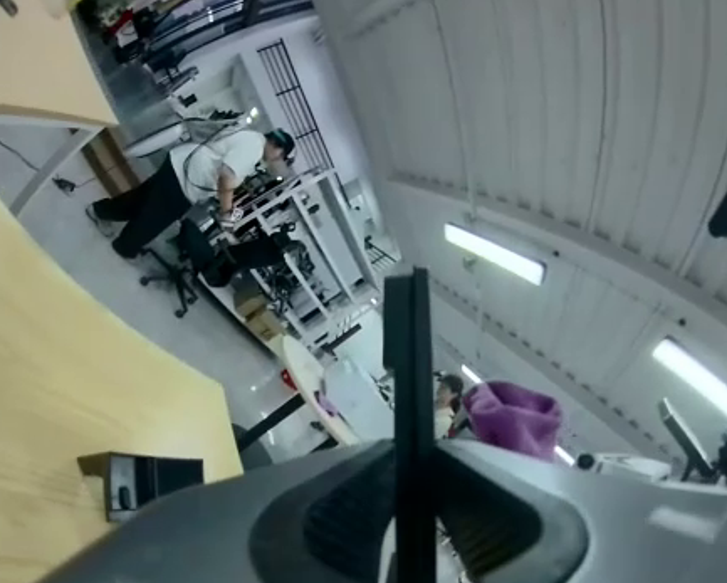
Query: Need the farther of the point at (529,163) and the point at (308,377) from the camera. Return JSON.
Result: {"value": "point at (529,163)"}
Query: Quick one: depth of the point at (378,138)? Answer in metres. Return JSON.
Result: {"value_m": 3.09}
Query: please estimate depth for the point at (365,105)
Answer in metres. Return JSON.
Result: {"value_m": 2.80}
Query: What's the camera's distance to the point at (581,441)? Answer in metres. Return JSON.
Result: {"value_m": 2.53}
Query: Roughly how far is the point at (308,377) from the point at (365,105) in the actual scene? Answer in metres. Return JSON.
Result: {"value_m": 3.11}
